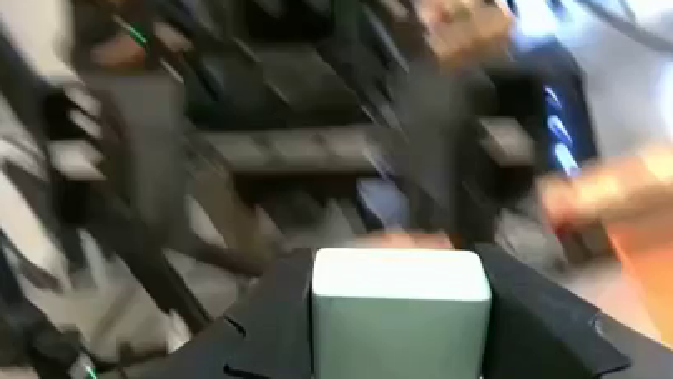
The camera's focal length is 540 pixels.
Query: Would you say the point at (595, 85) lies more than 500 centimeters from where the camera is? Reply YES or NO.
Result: NO
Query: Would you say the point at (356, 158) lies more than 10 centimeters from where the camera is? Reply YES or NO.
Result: YES
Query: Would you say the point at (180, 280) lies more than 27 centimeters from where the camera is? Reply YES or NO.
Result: YES
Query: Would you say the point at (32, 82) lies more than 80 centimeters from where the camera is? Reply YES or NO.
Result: NO
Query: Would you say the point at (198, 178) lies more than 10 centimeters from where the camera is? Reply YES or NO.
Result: YES
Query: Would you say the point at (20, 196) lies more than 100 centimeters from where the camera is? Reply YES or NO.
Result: YES
